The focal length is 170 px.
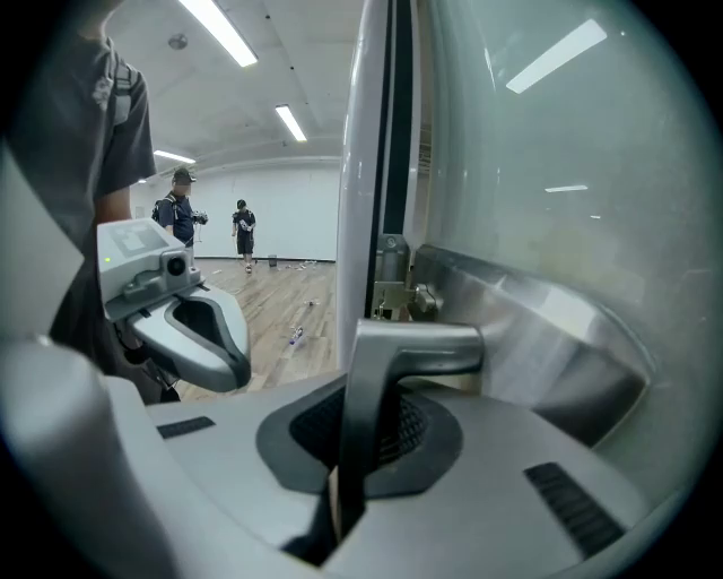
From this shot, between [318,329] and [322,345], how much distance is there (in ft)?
1.00

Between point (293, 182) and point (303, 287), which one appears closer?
point (303, 287)

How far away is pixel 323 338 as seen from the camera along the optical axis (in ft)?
5.71

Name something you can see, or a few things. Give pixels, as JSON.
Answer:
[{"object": "metal lever handle", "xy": [420, 345]}]

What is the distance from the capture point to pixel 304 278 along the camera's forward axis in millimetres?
3531

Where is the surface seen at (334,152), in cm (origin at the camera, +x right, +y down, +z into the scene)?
(-77.5, -381.8, 405.5)

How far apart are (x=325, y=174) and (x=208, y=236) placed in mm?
4325

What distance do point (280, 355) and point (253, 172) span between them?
5.42 meters

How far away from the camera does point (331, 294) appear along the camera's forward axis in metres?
2.88

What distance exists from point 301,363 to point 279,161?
535.9 centimetres

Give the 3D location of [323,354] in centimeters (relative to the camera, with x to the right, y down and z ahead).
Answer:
(-36.1, 63.1, 150.9)

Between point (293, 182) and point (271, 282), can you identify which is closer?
point (271, 282)

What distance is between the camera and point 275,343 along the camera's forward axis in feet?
5.20

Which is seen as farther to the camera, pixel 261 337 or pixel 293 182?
pixel 293 182

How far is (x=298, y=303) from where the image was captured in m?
2.48

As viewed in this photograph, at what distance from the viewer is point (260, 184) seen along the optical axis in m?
4.16

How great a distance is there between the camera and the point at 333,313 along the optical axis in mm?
2272

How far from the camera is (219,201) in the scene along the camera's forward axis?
4.10 m
